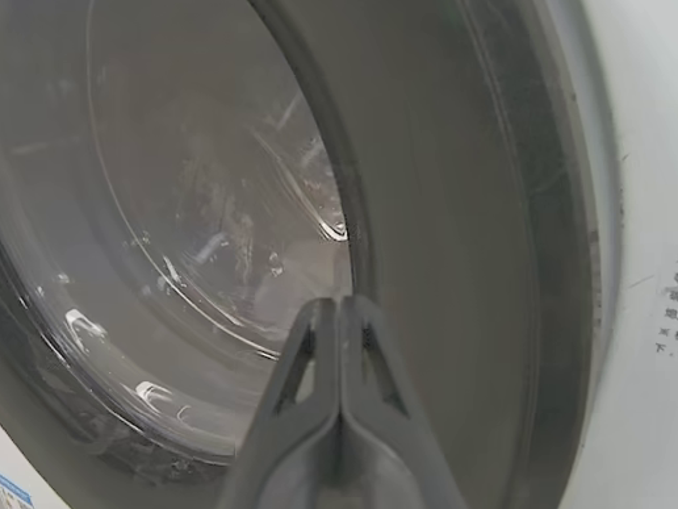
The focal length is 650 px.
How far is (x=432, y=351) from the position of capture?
0.206 metres

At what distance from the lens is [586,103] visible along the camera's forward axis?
0.182m

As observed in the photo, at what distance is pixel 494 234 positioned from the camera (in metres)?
0.174

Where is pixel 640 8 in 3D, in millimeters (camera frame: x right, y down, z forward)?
(81, -66, 169)

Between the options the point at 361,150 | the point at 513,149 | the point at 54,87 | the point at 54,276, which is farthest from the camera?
the point at 54,276

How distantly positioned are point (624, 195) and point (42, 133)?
0.306 meters

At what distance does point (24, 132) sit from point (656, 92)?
0.325 meters

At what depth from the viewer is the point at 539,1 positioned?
0.507 feet

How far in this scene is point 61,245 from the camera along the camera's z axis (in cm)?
39.0

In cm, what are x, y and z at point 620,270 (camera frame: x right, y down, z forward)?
(8.9, 0.5, 20.6)

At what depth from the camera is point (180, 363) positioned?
372 mm

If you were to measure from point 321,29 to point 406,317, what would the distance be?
0.092m

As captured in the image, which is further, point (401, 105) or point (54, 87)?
point (54, 87)

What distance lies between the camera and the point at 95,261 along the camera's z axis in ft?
1.266

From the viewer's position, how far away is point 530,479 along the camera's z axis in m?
0.202

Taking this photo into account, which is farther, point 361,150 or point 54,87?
point 54,87

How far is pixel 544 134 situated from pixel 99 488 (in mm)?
342

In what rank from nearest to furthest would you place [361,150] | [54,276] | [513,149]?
1. [513,149]
2. [361,150]
3. [54,276]

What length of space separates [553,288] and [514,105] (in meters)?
0.049

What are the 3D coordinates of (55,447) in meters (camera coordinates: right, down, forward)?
(-0.174, 0.119, 0.400)

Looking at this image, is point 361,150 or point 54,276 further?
point 54,276

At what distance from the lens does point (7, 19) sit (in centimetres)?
31.6

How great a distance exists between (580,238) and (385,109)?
0.204 feet
